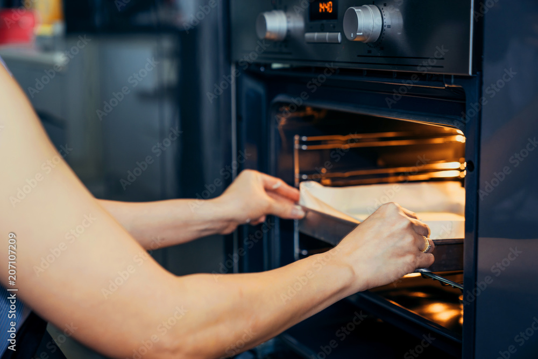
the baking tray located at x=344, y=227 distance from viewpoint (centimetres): 110.4
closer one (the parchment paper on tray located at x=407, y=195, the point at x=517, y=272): point at x=517, y=272
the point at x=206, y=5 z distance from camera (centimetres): 129.3
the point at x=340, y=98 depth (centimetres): 106.8
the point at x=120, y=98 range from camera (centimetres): 163.2
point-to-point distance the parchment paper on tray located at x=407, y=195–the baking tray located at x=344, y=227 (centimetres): 13.7
